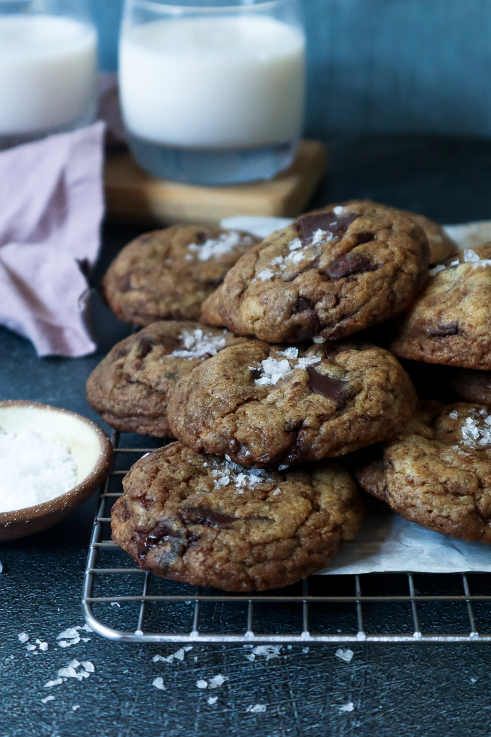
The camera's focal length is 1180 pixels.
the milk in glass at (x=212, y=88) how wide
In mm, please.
Roughly 86 millimetres
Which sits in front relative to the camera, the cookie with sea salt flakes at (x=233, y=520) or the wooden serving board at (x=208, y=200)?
The cookie with sea salt flakes
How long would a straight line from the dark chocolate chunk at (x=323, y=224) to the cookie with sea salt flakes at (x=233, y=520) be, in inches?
Roughly 4.6 inches
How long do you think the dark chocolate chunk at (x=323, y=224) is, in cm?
Roughly 2.3 centimetres
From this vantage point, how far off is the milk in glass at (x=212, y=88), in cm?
Roughly 54.9 centimetres
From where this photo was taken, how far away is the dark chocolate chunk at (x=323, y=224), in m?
Roughly 0.424 metres
